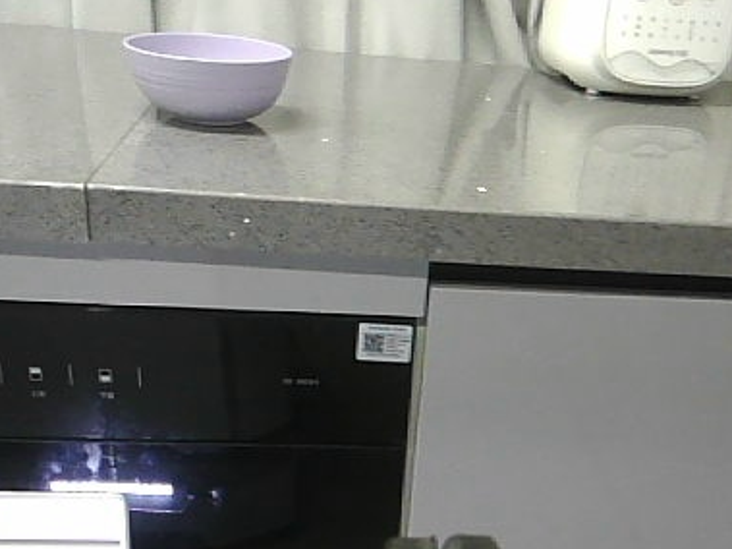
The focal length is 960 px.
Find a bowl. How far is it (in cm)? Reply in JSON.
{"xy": [201, 78], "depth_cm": 74.2}
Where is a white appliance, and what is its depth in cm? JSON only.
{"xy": [640, 10], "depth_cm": 102.4}
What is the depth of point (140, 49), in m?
0.75
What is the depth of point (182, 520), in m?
0.76
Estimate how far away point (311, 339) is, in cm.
70.4
